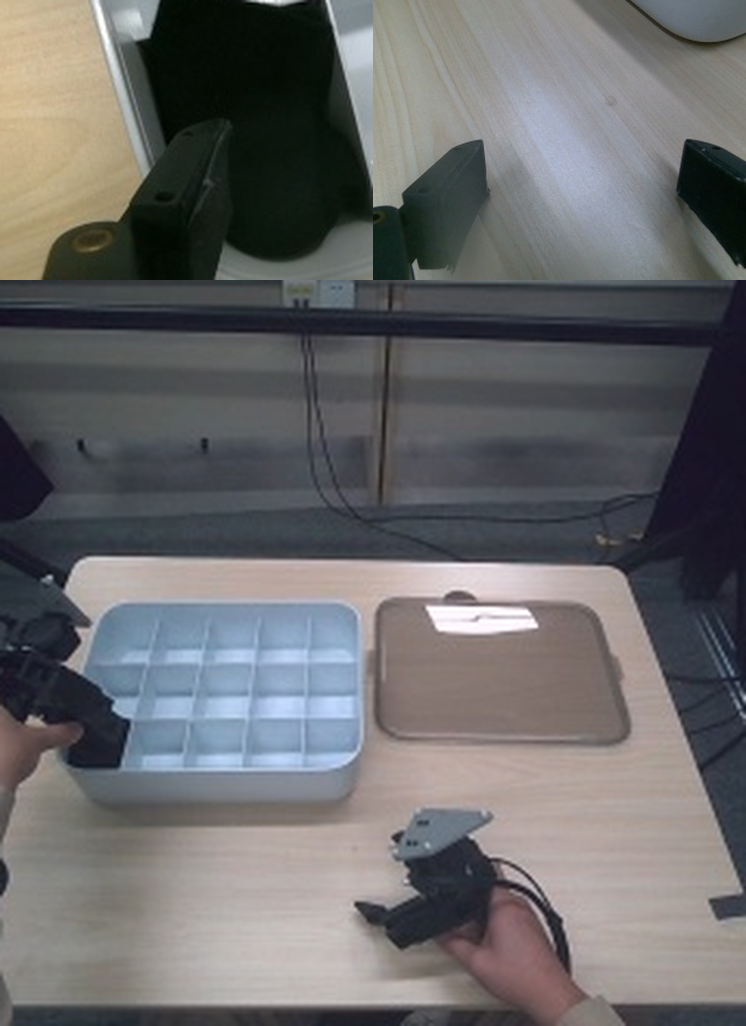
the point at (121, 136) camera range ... 0.20 m.
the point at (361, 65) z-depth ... 0.19 m.
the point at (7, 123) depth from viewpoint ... 0.20 m.
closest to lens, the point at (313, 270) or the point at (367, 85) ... The point at (313, 270).
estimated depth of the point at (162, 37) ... 0.17 m.
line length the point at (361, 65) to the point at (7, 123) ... 0.14 m.
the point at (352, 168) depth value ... 0.16 m.
